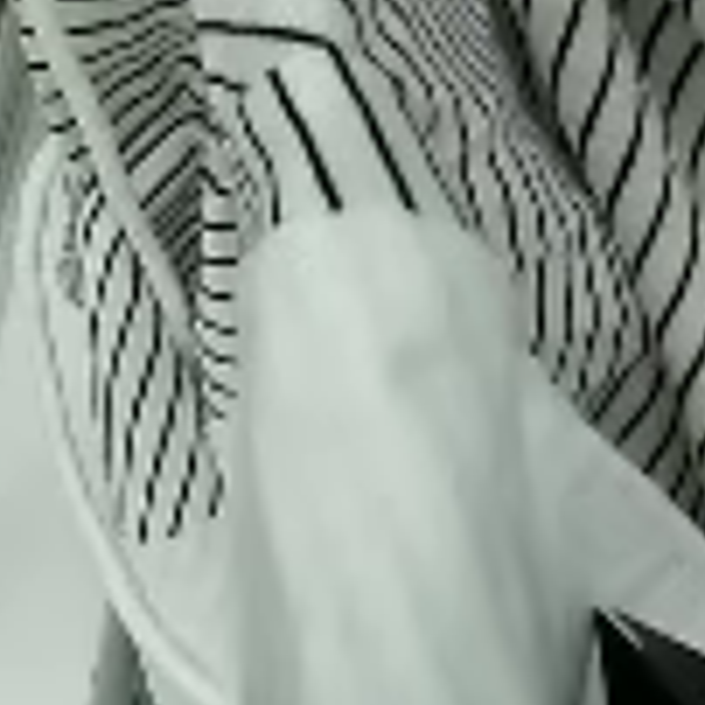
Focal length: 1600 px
Prompt: Quick one: depth of the surface at (x=108, y=652), in inches?
Response: It's roughly 16.3 in from the lens.

Prompt: What's the spatial distance between the surface at (x=45, y=575) and the surface at (x=52, y=547), in inches?
Response: About 0.4 in apart.

Prompt: How much distance separates the camera from the surface at (x=45, y=575), in inches?
Response: Looks like 17.3 in.

